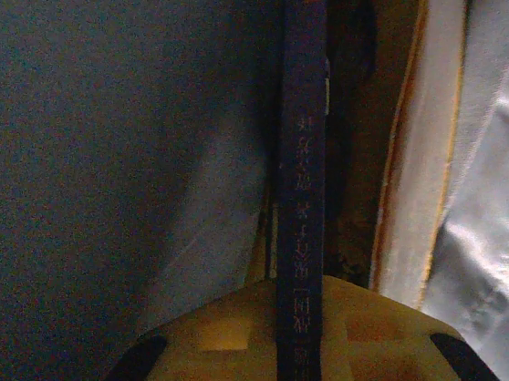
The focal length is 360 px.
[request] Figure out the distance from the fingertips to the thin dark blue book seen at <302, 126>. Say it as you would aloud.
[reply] five centimetres
